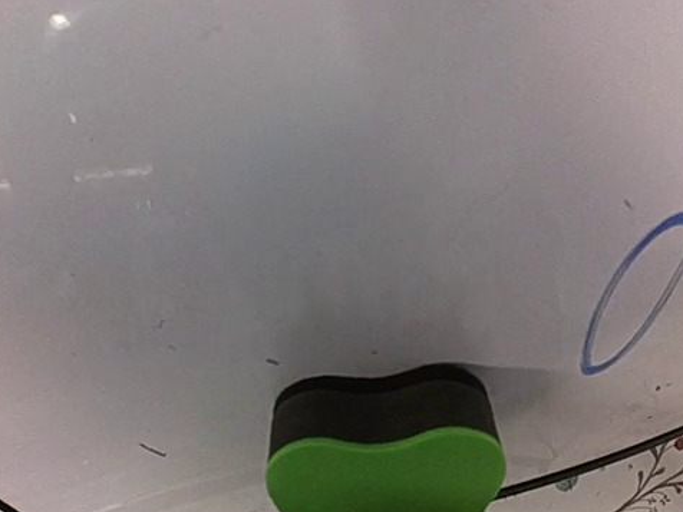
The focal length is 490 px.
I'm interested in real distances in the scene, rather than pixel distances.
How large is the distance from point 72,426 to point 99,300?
4.0 cm

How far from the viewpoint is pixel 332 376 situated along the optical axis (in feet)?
0.282

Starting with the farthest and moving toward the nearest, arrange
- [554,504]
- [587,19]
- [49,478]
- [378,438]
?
[554,504] → [49,478] → [378,438] → [587,19]

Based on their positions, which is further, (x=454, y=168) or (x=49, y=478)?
(x=49, y=478)

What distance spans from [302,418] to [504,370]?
1.60 inches

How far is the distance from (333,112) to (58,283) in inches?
2.02

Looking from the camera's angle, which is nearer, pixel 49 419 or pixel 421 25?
pixel 421 25

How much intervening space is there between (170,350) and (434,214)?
5.0 centimetres

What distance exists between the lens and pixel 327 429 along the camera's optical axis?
0.242ft

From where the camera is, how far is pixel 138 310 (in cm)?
7.5

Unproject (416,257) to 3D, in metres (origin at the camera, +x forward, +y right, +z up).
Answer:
(0.073, 0.011, 0.000)

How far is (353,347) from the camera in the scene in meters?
0.083

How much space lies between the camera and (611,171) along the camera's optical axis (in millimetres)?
66

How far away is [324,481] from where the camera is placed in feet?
0.240

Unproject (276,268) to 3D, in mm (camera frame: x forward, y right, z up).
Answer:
(73, -10, -2)

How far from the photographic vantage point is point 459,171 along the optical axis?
0.213 feet

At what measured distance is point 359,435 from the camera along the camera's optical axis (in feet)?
0.238

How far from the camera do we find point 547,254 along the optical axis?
0.074 metres

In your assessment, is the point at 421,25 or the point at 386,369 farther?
the point at 386,369

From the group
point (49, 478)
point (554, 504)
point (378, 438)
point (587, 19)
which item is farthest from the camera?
point (554, 504)

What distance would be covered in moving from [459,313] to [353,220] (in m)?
0.026

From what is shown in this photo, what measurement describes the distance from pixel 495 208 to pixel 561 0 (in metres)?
0.031

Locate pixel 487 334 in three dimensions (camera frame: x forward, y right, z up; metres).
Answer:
(0.083, 0.026, -0.014)
